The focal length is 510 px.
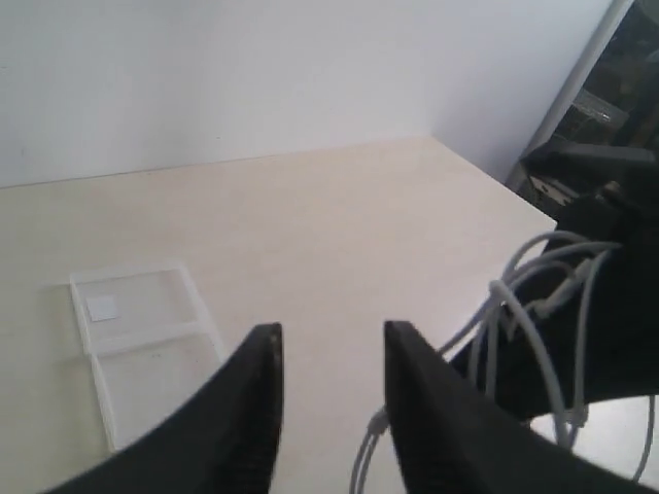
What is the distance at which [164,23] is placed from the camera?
1.929 ft

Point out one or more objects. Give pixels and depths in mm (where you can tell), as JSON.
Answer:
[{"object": "case", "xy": [133, 328], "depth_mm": 486}, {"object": "looped cable", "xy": [531, 327]}]

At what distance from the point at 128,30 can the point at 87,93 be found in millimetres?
86

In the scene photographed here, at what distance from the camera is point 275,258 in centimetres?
63.1

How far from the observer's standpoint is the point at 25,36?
50.7 centimetres

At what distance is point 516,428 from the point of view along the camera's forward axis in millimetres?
74

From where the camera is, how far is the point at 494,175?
149.3 centimetres

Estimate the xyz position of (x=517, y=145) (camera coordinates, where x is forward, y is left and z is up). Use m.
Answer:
(1.462, -0.544, 0.224)

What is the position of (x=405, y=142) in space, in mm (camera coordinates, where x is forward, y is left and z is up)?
(1061, -162, 170)

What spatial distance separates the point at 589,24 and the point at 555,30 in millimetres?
164

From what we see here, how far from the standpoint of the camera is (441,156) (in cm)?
106.1

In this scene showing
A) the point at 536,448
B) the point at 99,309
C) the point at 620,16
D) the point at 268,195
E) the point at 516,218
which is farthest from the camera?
the point at 620,16

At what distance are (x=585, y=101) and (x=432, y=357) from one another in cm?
360.3

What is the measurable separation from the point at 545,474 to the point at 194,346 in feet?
1.53

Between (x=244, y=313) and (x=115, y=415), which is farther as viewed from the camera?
(x=244, y=313)

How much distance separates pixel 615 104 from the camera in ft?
10.60

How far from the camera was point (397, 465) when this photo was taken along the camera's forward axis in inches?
17.81

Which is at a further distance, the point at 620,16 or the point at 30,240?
the point at 620,16
